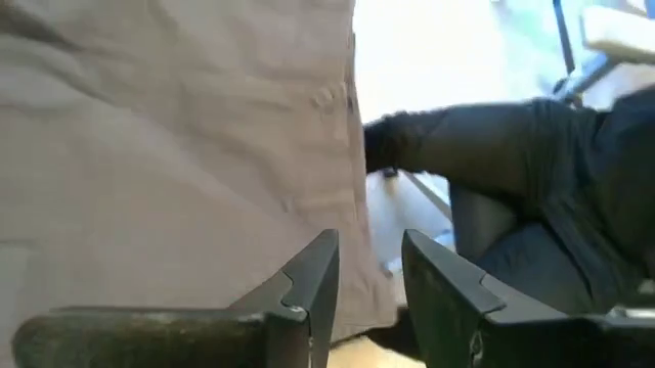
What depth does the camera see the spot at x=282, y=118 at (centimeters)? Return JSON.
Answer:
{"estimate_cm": 32}
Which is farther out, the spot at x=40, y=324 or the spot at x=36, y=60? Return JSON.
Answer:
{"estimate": "spot at x=36, y=60"}
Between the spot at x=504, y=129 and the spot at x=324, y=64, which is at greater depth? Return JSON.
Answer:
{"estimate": "spot at x=504, y=129"}
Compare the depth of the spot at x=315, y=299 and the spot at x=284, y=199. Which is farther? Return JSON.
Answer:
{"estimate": "spot at x=284, y=199"}
